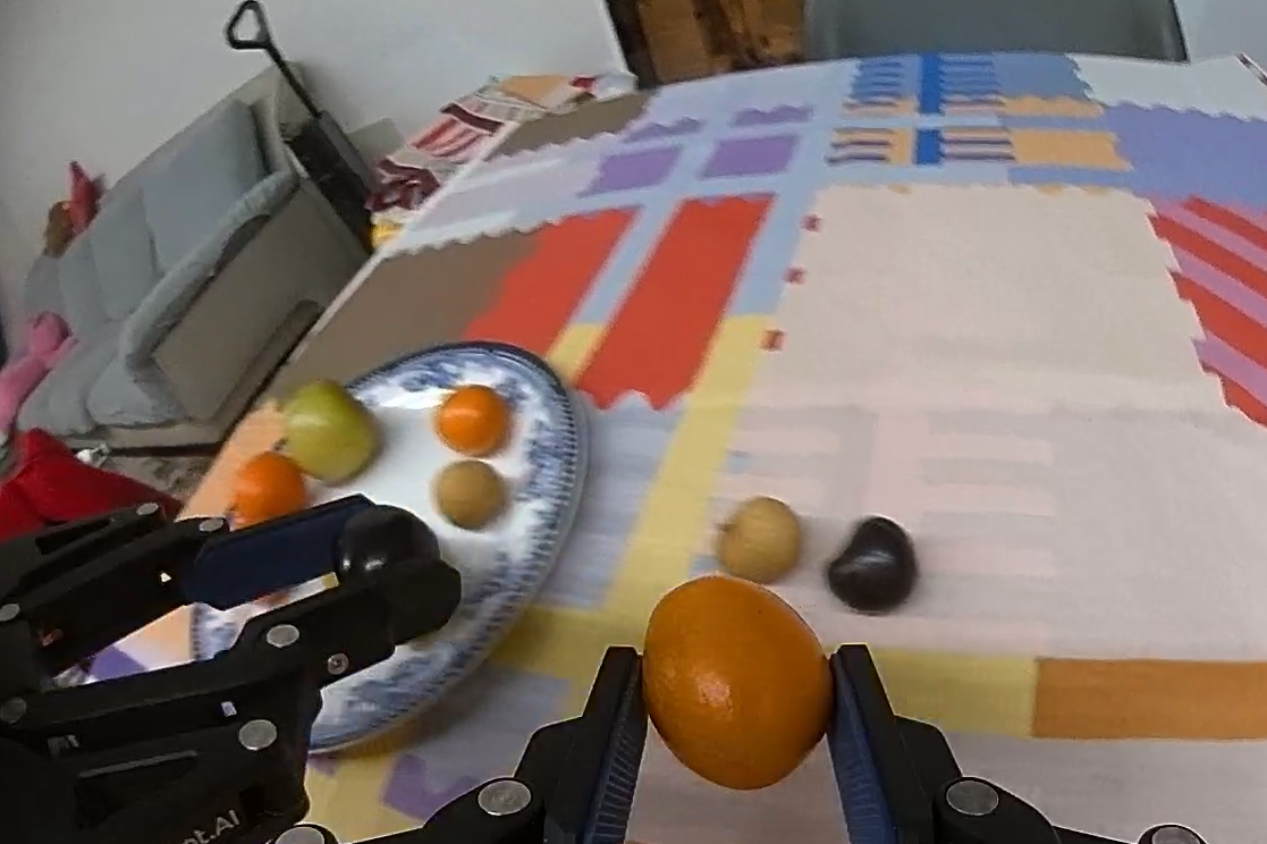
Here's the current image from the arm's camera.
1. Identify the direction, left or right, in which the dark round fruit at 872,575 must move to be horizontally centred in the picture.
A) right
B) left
B) left
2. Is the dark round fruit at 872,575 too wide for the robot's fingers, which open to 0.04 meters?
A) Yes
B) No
B) No
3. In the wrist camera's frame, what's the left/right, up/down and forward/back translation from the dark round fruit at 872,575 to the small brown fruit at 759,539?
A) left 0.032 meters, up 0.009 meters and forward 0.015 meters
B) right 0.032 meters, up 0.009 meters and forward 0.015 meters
A) left 0.032 meters, up 0.009 meters and forward 0.015 meters
